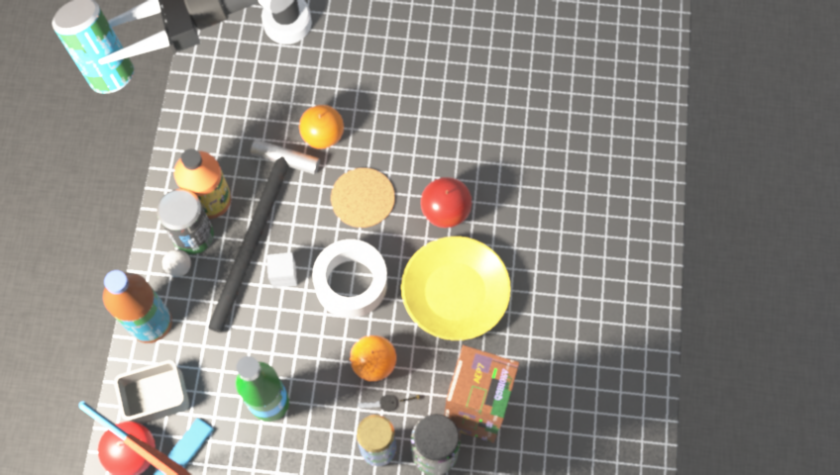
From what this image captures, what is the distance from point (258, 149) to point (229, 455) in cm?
49.1

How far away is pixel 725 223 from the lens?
257.5cm

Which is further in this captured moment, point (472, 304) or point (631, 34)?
point (631, 34)

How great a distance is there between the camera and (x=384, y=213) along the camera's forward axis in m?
1.770

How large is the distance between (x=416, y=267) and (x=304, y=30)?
465 mm

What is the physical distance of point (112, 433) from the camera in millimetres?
1580

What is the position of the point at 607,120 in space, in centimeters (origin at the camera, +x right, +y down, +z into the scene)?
(31.3, -19.6, 183.3)

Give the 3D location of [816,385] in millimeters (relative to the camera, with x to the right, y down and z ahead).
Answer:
(883, 330, 2443)

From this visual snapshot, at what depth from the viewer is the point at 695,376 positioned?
2.449 meters

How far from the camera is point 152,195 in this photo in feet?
5.852

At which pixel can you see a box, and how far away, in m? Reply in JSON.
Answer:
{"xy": [480, 392], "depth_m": 1.465}

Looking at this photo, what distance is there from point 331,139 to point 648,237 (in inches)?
21.01

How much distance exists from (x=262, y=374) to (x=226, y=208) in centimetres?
38.2

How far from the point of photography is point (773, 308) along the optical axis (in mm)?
2504

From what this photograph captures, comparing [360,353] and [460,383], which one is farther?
[360,353]

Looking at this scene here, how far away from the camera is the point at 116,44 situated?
150.6 cm

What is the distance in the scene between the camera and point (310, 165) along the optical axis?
1776 millimetres

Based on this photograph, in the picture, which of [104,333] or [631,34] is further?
[104,333]
